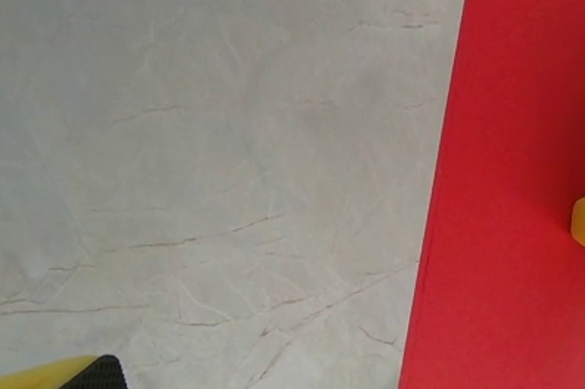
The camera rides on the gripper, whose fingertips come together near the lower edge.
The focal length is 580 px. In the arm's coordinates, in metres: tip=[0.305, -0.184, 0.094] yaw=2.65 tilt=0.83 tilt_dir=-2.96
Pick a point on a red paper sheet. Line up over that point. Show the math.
Red paper sheet: at (495, 358)
Going straight down, the gripper lands at: (187, 307)
Gap right in the image ≈ 0.121 m
Gap up in the image ≈ -0.037 m
Image right, in the arm's axes = (cos(yaw), sin(yaw)) = (cos(2.65), sin(2.65)) = (-0.882, 0.472)
Image up, in the arm's axes = (-sin(yaw), cos(yaw)) = (-0.472, -0.882)
Move = gap right × image right + gap up × image up = 0.121 × (-0.882, 0.472) + (-0.037) × (-0.472, -0.882) = (-0.089, 0.090) m
New position = tip + move = (0.305, -0.184) + (-0.089, 0.090) = (0.216, -0.094) m
Distance to move = √((-0.089)² + 0.090²) = 0.127 m
Lined up already (within 0.02 m)? 0.127 ≥ 0.02, so no
